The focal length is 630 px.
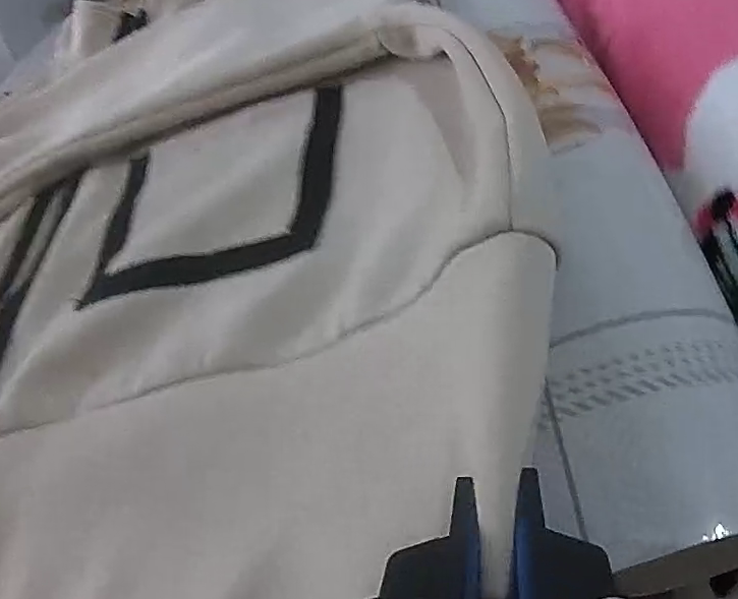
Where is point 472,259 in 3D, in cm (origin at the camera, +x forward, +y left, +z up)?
(16.4, -2.7, 1.1)

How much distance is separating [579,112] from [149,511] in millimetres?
203

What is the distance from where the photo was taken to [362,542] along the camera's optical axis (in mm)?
139

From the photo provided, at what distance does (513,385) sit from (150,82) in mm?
339

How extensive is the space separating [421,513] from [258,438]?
5.6 centimetres

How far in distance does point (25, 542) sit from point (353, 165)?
0.189m

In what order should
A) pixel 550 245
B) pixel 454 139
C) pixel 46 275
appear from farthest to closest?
pixel 46 275 → pixel 454 139 → pixel 550 245

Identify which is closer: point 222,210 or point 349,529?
point 349,529

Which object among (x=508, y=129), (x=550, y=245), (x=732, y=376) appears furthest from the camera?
(x=508, y=129)

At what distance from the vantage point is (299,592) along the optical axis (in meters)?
0.138

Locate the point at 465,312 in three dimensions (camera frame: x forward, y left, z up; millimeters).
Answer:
(154, -24, -3)

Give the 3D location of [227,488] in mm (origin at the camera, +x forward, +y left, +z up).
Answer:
(165, 40, -51)

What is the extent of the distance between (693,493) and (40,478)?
20.2cm

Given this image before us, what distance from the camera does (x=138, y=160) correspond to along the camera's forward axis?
1.074ft

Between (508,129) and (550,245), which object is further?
(508,129)

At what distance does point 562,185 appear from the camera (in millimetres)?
198

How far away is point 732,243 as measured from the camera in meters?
0.170

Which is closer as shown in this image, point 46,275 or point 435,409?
point 435,409

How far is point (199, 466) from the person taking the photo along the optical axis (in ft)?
0.570

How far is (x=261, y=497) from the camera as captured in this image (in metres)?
0.159

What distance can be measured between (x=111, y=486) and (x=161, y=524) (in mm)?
26

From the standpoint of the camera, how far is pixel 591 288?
166 millimetres

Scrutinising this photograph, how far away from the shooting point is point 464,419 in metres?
0.129
